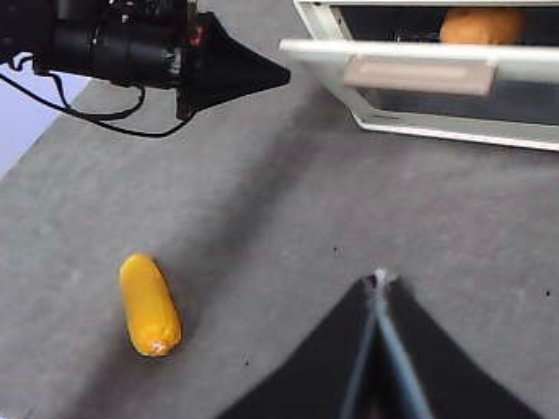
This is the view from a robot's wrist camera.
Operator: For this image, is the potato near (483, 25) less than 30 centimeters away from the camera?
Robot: no
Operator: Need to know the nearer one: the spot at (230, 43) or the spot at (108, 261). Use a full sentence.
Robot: Of the spot at (230, 43) and the spot at (108, 261), the one in front from the camera's view is the spot at (230, 43).
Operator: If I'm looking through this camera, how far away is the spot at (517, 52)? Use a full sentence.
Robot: Looking through the camera, the spot at (517, 52) is about 55.3 centimeters away.
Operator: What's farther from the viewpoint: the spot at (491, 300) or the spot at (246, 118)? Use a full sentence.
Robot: Ranking the spot at (491, 300) and the spot at (246, 118) by depth, the farther comes out as the spot at (246, 118).
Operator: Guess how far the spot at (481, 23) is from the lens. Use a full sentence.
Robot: In this image, the depth of the spot at (481, 23) is roughly 57.8 centimeters.
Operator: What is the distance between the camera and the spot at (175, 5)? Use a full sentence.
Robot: The estimated depth of the spot at (175, 5) from the camera is 60.4 centimeters.
